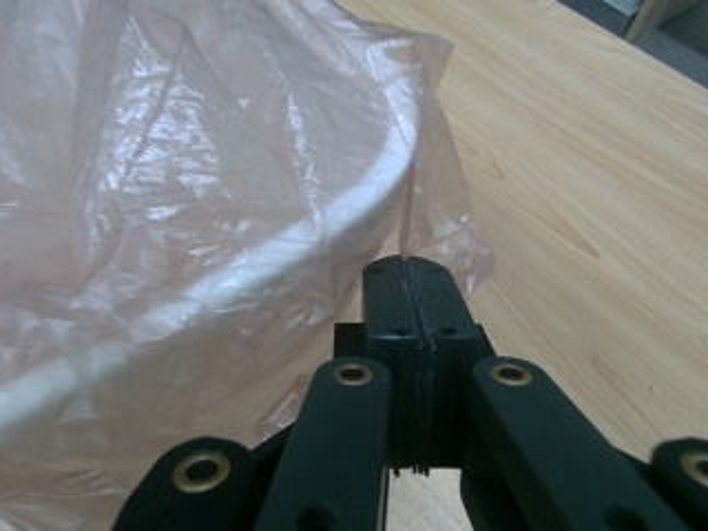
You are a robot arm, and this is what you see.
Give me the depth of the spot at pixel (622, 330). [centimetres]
About 24.5 cm
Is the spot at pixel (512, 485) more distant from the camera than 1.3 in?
Yes
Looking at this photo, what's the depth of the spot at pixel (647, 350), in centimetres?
About 24.0 cm
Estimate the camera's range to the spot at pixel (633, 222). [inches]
About 11.1 in
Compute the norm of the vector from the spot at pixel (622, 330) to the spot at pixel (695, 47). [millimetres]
About 1579 mm
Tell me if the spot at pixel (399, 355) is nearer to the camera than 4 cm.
No
